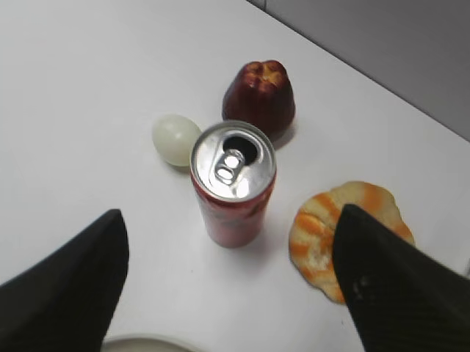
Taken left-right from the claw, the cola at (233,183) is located 0.2 cm to the right.
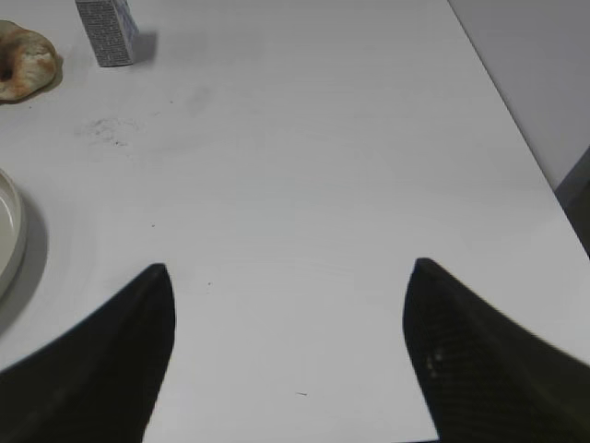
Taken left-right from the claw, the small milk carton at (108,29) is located 18.1 cm to the left.
